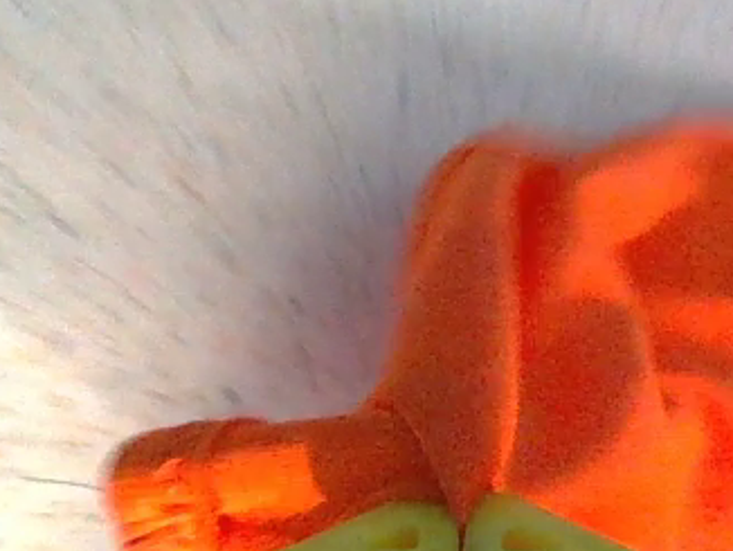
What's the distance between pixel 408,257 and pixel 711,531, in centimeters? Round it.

11 centimetres

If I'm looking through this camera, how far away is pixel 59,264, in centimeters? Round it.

23 centimetres

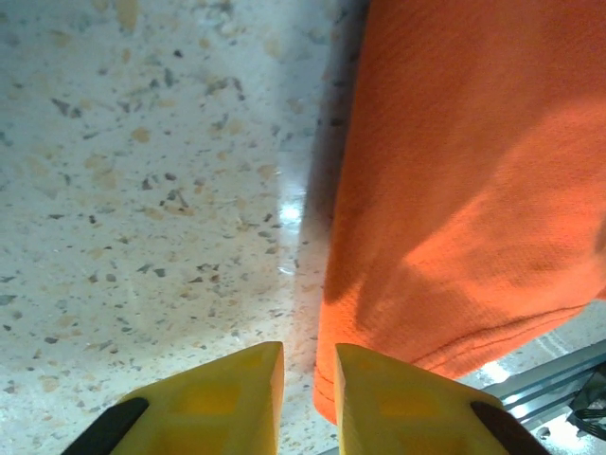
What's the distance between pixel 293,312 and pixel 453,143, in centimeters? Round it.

6 centimetres

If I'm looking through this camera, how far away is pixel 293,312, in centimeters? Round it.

11 centimetres

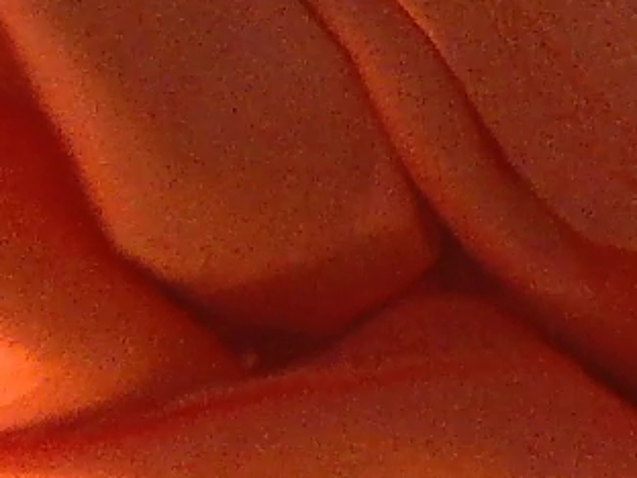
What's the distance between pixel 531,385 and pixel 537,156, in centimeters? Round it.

4 centimetres

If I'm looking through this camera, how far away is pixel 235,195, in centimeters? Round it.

11 centimetres

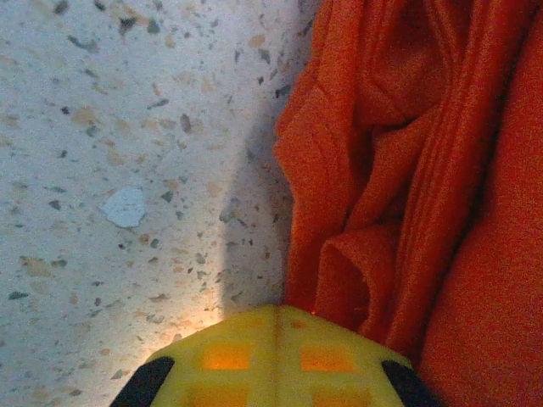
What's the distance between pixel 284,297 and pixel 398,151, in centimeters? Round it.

5 centimetres

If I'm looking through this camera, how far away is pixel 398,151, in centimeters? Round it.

7 centimetres

